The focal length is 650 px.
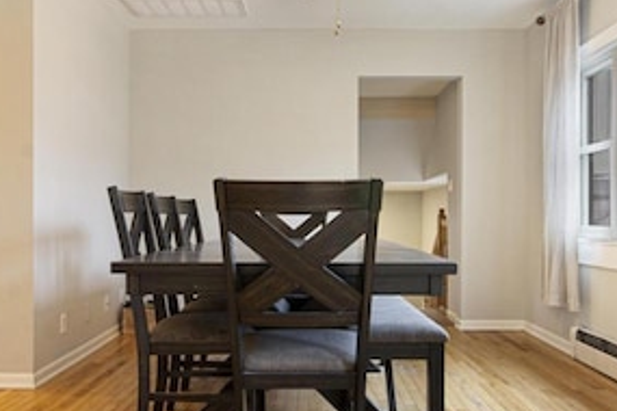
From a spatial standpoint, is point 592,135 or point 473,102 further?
point 473,102

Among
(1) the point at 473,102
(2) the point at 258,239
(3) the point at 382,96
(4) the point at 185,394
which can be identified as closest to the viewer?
(2) the point at 258,239

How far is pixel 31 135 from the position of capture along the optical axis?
3429 millimetres

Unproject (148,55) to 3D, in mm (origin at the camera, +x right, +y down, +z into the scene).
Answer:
(-1310, -1227, 5260)

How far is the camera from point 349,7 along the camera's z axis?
473 centimetres

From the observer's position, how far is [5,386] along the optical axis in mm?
3349

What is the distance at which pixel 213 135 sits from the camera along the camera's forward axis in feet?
17.3

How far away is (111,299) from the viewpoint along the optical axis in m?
4.71

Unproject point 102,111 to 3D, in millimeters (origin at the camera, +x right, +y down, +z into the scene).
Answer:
(-1481, -676, 4623)

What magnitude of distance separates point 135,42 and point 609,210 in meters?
3.76

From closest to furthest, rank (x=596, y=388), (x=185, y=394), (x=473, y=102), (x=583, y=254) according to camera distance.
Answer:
1. (x=185, y=394)
2. (x=596, y=388)
3. (x=583, y=254)
4. (x=473, y=102)

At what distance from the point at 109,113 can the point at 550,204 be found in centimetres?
322

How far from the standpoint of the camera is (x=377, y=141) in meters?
6.98

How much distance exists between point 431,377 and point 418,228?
17.8ft

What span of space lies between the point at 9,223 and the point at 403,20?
324 centimetres

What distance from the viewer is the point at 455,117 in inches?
217

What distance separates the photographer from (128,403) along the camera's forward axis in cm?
307

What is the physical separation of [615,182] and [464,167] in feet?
4.87

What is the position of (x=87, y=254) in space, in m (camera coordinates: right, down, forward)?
(-1.46, 0.32, 4.24)

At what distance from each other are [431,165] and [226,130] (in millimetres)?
2347

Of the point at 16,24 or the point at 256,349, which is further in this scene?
the point at 16,24

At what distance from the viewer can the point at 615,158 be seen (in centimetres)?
386

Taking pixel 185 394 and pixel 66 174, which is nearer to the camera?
pixel 185 394
